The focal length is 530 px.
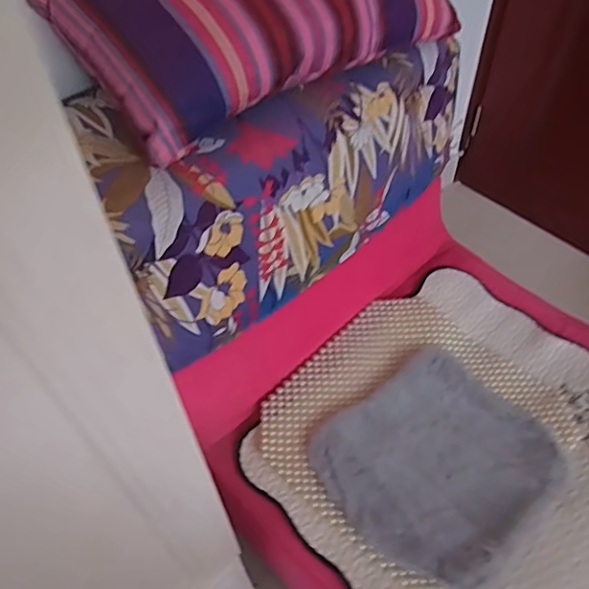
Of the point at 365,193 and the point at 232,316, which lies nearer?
the point at 232,316

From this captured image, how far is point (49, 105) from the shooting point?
10.09 inches

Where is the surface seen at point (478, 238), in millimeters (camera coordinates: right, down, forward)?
(626, -187, 1818)

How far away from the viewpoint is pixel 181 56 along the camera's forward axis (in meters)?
0.65

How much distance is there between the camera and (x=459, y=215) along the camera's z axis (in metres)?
1.85

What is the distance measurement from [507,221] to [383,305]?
912 mm

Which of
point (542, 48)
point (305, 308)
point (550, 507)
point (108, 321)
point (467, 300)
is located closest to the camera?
point (108, 321)

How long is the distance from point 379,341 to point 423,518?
0.33 metres

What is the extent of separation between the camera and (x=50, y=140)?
26.6cm

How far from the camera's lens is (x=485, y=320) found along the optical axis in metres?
1.04

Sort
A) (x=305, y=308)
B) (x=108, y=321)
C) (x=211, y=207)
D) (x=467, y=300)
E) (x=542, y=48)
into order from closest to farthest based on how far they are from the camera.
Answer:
(x=108, y=321) → (x=211, y=207) → (x=305, y=308) → (x=467, y=300) → (x=542, y=48)

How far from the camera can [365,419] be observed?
88.5cm

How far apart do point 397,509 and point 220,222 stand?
50.4 cm

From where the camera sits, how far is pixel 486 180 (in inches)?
68.69

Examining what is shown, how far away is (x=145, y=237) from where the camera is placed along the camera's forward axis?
66.1cm

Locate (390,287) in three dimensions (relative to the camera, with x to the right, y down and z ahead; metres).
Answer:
(0.196, -0.012, 1.089)

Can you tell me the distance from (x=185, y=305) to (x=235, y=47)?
0.34 metres

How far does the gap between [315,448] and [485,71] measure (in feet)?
4.14

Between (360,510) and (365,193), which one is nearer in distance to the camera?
(360,510)

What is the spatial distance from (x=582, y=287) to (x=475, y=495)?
105.4 cm

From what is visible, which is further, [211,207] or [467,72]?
[467,72]

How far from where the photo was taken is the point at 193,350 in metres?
0.78

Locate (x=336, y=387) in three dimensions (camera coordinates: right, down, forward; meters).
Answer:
(0.076, 0.167, 0.950)
